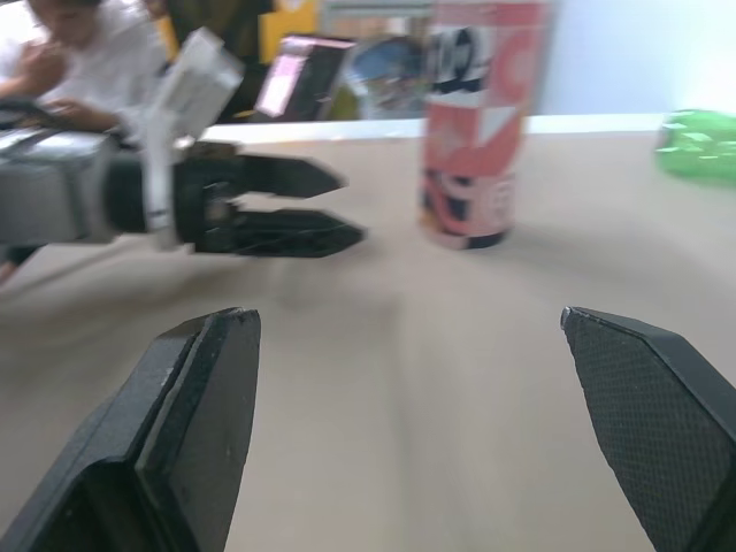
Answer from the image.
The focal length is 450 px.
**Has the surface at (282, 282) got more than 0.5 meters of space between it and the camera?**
Nope.

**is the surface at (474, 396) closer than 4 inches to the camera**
Nope.

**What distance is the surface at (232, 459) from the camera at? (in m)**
0.077 meters.

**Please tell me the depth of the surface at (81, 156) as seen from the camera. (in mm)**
223 millimeters.

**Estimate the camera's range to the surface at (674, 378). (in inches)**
2.6 inches.

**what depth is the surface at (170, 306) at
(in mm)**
243 millimeters.

